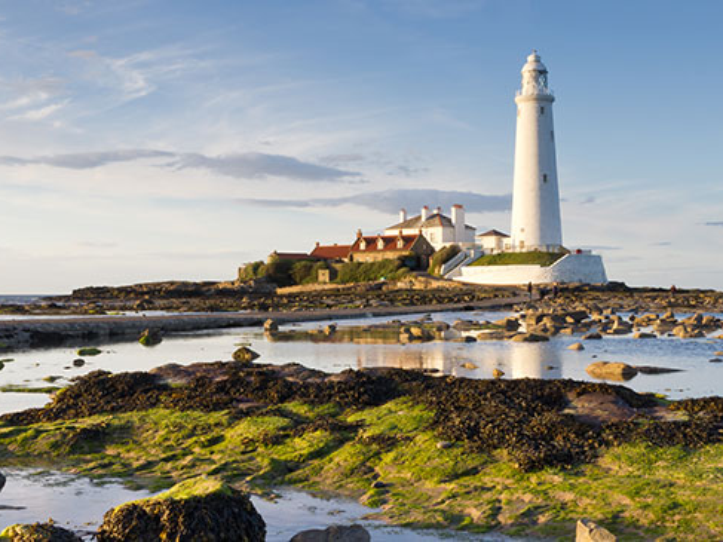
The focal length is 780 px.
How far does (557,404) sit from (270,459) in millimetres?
4235

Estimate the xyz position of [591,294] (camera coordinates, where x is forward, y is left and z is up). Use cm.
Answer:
(6782, -1999, -207)

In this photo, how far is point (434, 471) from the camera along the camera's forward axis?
9536 millimetres

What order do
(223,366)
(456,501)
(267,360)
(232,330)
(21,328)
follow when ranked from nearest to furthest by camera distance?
(456,501) < (223,366) < (267,360) < (21,328) < (232,330)

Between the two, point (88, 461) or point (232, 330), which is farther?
point (232, 330)

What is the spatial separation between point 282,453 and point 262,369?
5185 millimetres

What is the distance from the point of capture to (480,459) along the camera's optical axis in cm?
973

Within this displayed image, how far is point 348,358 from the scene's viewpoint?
24.2 m

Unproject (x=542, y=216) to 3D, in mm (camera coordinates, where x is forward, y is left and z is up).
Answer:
(75513, -17520, 5307)

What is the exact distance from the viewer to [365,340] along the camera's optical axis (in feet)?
102

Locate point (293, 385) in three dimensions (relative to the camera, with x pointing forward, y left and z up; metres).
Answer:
(14.16, 1.24, -2.07)

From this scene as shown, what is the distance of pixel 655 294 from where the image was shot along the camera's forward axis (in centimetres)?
7099

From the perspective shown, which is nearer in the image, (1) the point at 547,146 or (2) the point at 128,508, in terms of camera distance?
(2) the point at 128,508

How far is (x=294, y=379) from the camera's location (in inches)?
582

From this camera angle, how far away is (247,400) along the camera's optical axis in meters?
13.6

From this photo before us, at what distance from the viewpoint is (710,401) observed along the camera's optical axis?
36.3ft

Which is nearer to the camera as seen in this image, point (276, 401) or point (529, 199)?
point (276, 401)

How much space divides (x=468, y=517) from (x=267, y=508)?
2225mm

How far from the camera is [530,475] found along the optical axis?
9033 millimetres

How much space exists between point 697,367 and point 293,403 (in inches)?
504

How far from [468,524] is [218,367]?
31.2 feet

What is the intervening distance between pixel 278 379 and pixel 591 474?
23.3 ft

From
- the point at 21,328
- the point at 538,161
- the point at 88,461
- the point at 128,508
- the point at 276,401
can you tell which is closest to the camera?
the point at 128,508
